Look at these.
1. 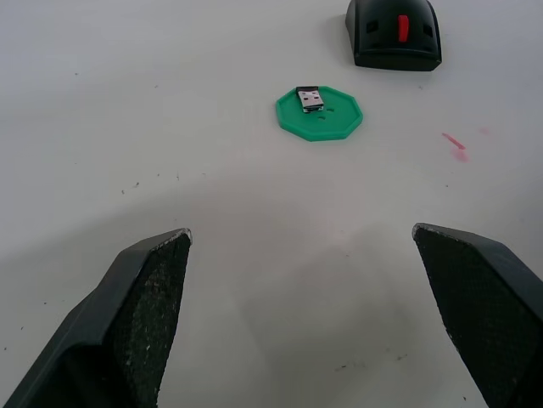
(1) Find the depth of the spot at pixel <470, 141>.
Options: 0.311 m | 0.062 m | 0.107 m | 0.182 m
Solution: 0.182 m
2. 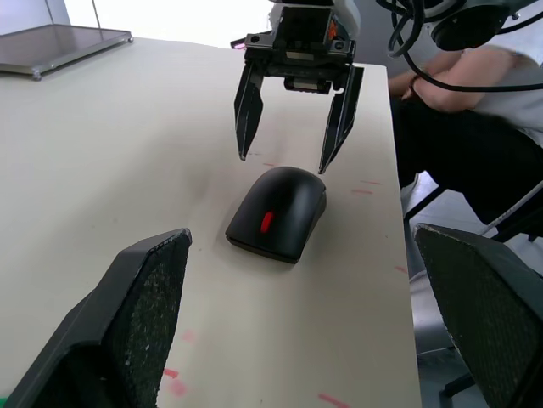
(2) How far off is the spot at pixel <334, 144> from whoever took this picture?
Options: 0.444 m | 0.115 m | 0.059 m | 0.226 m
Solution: 0.226 m
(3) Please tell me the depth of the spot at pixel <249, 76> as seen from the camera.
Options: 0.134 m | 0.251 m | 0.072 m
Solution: 0.251 m
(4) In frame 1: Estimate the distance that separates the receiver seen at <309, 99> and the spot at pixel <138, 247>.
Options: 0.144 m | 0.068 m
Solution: 0.144 m
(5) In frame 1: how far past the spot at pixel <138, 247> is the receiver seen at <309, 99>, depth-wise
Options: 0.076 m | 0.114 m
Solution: 0.114 m
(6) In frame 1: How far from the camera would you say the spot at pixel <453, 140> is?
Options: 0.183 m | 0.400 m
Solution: 0.183 m
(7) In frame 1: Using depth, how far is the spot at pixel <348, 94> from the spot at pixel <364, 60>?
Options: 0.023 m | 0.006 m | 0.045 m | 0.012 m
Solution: 0.045 m
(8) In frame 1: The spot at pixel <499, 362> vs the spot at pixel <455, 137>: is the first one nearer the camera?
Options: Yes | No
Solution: Yes
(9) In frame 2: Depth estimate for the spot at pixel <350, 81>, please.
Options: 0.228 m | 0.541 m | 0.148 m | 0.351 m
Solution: 0.228 m
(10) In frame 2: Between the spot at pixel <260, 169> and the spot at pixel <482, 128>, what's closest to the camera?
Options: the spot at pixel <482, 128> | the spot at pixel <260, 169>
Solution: the spot at pixel <260, 169>
